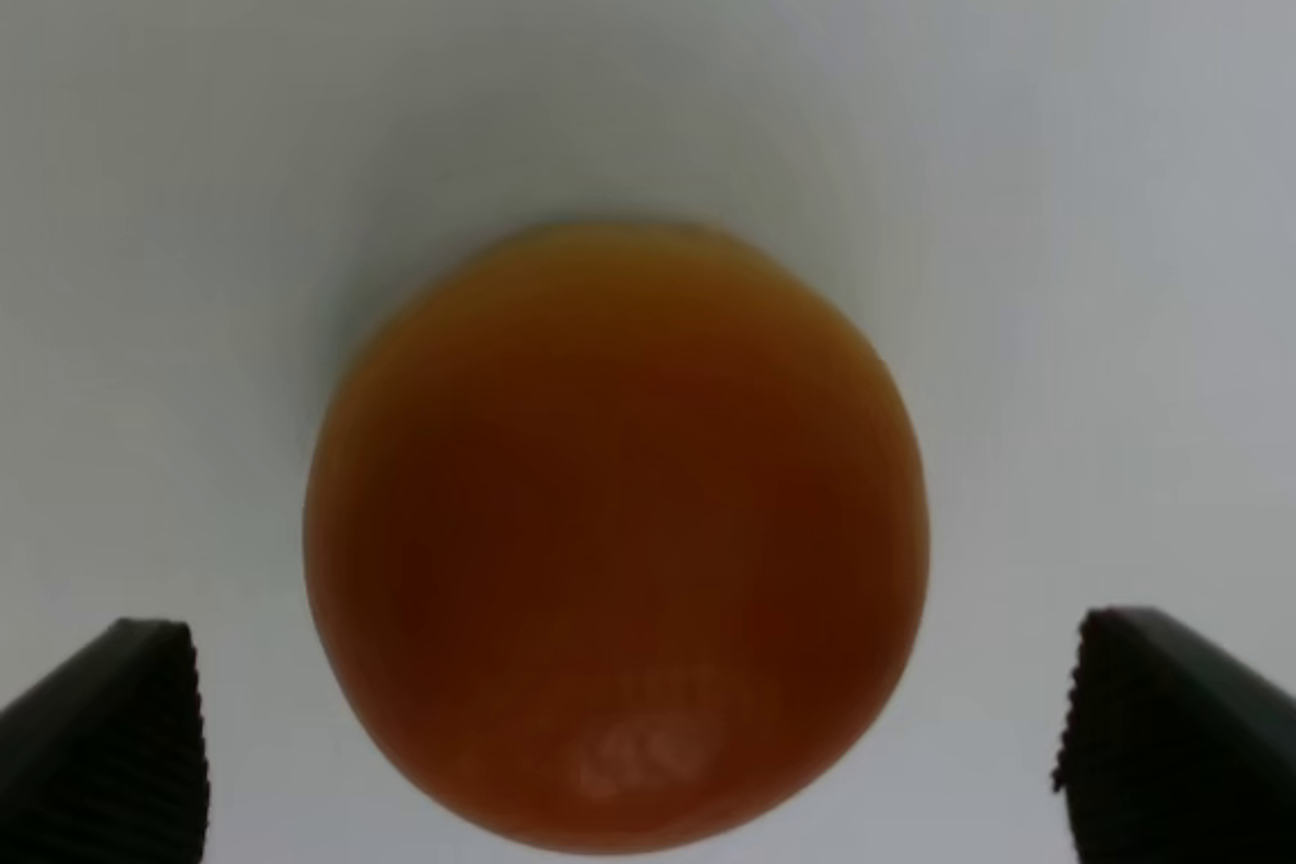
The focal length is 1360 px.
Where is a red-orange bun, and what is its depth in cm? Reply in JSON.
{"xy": [619, 529], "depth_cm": 13.2}
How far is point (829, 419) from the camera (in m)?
0.14
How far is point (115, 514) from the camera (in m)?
0.18
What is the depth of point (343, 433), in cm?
14.8
